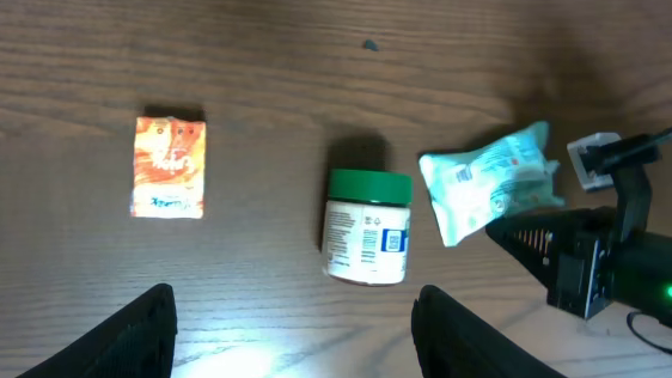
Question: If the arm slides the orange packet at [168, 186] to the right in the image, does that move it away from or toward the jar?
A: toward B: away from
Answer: A: toward

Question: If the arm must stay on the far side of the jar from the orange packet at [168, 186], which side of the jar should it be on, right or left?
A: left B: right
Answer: B: right

